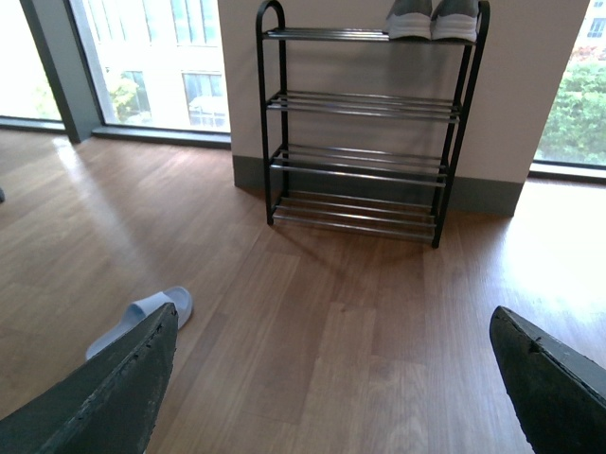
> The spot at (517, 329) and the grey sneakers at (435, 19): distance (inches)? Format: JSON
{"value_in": 33.7}
